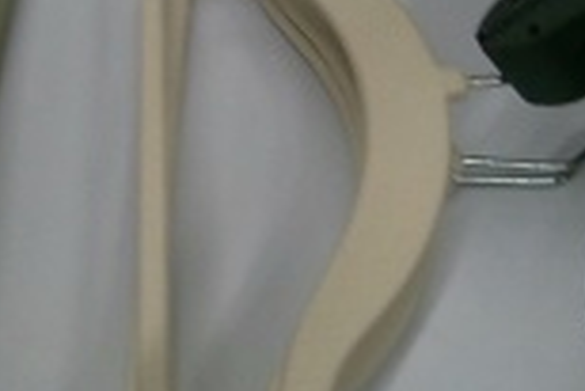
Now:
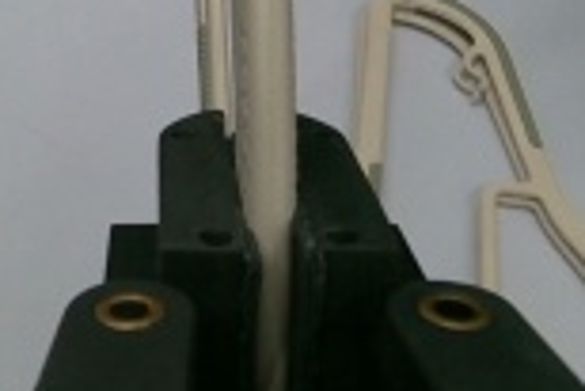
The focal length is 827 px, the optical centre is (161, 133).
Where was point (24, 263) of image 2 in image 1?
out of view
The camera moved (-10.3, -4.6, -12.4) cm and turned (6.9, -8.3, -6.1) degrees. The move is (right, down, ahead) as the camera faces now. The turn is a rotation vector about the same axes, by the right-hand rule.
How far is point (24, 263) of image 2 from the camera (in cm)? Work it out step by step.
Match in image 1: out of view, so can't triangulate
Depth by eye ~ 36.8 cm
